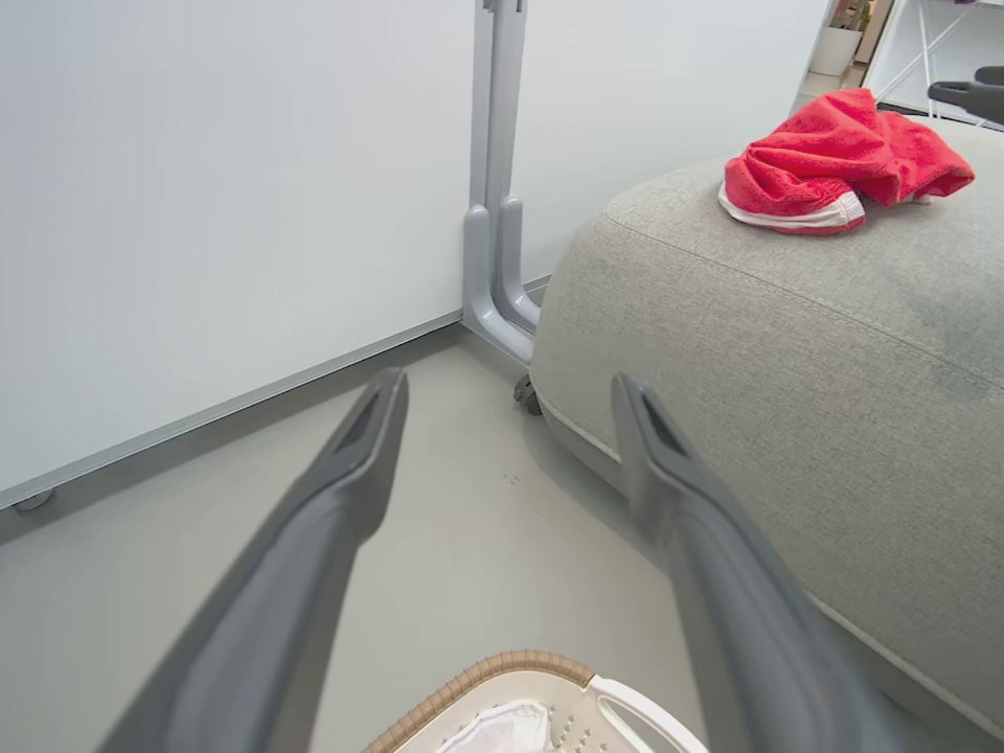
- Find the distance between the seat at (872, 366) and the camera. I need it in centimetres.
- It's 32.9 centimetres away.
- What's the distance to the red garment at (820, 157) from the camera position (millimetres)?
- Close to 380 millimetres.
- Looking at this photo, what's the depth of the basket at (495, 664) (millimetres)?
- 314 millimetres or so.
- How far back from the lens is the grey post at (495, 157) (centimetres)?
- 68.3 centimetres.
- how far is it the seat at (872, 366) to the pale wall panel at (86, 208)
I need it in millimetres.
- They're about 602 millimetres apart.
